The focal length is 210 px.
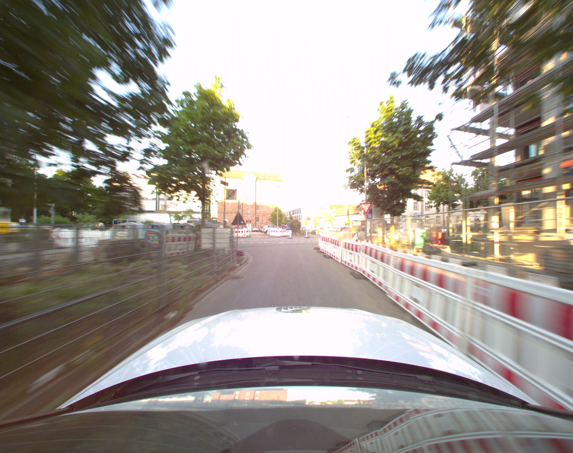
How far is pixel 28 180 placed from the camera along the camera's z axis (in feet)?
6.05

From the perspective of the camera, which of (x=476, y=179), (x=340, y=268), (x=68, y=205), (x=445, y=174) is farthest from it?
(x=445, y=174)

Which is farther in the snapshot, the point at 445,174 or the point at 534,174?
the point at 445,174

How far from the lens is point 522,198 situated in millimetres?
12853

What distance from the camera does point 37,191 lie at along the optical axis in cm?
189

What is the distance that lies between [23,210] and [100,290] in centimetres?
383

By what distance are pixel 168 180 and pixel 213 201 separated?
229cm

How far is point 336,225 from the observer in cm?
7960

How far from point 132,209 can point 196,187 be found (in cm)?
406

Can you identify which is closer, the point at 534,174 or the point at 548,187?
the point at 548,187

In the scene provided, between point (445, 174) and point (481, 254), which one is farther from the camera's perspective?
point (445, 174)

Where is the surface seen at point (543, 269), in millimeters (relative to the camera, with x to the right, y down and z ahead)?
(6089, 1059, 5159)

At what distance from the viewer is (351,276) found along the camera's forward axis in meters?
7.21

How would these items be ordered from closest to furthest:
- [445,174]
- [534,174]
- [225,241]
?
[225,241] < [534,174] < [445,174]

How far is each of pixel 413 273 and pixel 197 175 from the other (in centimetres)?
935

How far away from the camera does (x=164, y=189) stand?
28.6 ft

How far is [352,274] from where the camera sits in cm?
740

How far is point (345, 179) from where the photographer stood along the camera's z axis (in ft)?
47.8

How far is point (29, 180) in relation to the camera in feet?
5.99

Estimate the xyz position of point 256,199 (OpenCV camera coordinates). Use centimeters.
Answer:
(-1145, -849, 7226)

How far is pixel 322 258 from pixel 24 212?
10394 millimetres

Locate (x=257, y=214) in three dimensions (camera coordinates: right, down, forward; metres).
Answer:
(-11.16, -3.55, 72.16)

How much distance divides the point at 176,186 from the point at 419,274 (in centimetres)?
882
